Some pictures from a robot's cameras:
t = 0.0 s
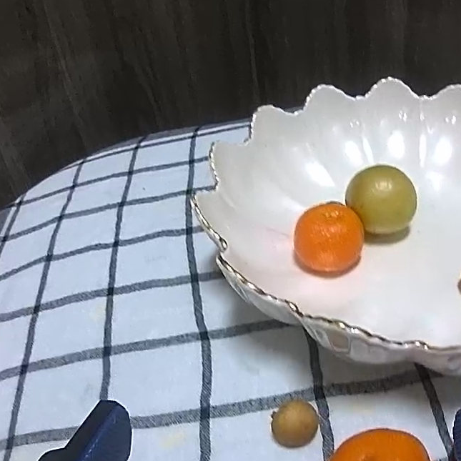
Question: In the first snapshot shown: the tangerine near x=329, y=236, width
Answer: 4.4 cm wide.

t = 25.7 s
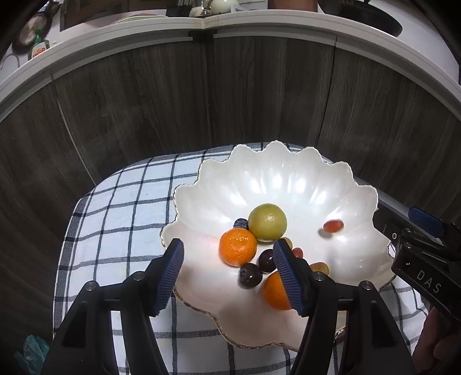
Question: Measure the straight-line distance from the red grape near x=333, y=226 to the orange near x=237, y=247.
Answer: Estimated: 13.1 cm.

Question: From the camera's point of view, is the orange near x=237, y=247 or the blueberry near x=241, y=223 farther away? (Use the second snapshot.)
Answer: The blueberry, by depth.

